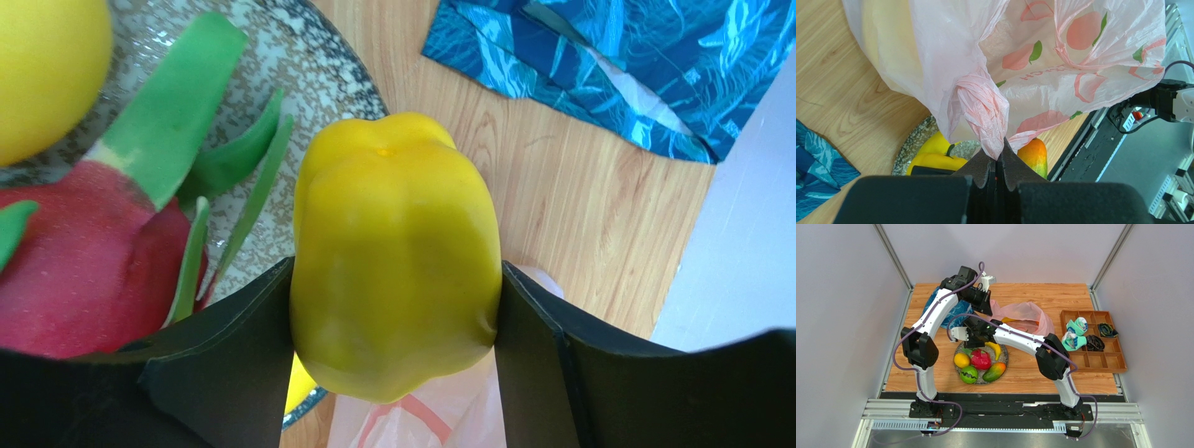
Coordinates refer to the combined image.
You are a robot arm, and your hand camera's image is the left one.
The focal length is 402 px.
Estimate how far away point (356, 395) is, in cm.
12.4
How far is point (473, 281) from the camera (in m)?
0.115
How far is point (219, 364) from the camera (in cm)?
8.2
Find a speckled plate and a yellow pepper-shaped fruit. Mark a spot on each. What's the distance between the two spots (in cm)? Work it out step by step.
Speckled plate: at (314, 60), depth ≈ 17.8 cm
Yellow pepper-shaped fruit: at (392, 251), depth ≈ 10.8 cm
Difference in the image plane ≈ 8.7 cm
Depth difference = 17.8 − 10.8 = 7.0 cm
Straight-line distance = √(difference in the image plane² + depth difference²) = √(8.7² + 7.0²) = 11.2 cm
